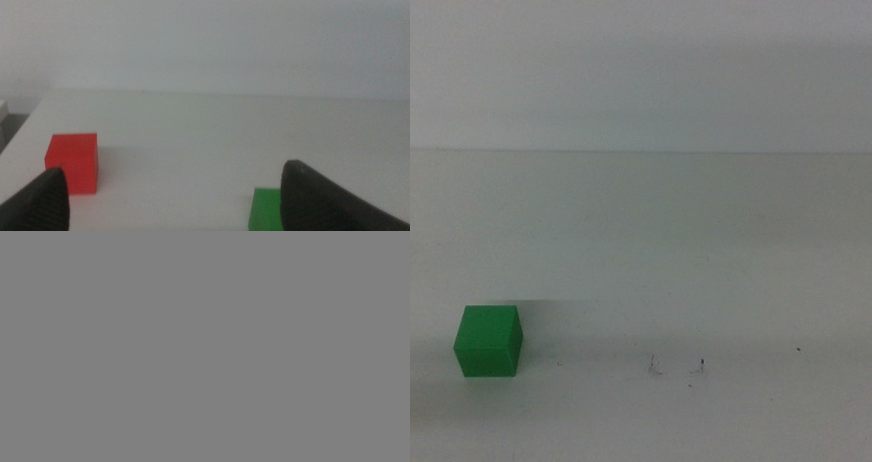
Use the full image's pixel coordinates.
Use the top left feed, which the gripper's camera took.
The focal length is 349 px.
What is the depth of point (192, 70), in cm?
64.4
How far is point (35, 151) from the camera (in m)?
0.472
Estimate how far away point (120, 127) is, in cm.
53.6
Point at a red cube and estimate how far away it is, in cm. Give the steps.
Position in the image: (74, 162)
Opposite edges: (71, 133), (71, 194)
Size in the image = 194 − 133 = 61 px
Actual size ≈ 6.8 cm
Distance = focal length × actual size ÷ size in the image = 349 × 6.8 ÷ 61 = 38.9 cm
